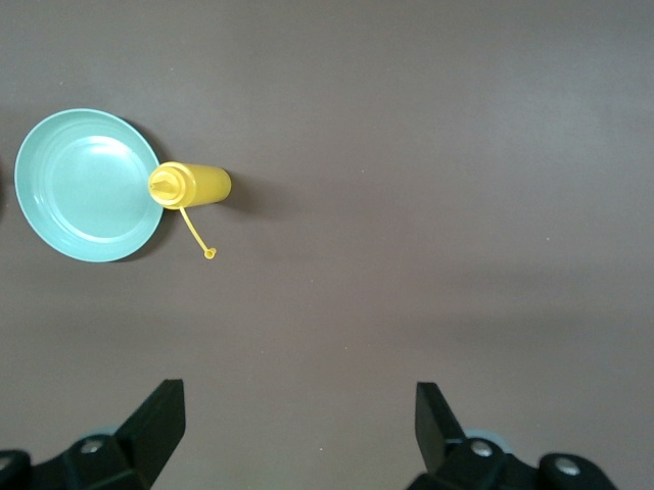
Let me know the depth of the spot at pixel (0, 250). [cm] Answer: It's roughly 55.6 cm from the lens.
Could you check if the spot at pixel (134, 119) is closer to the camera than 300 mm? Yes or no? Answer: No.
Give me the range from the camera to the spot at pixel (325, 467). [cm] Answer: Somewhere near 60.2 cm.
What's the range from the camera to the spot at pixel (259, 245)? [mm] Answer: The camera is 543 mm from the spot at pixel (259, 245).
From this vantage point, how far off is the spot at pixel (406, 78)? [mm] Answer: 500 mm from the camera.
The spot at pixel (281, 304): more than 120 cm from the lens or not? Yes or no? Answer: No.
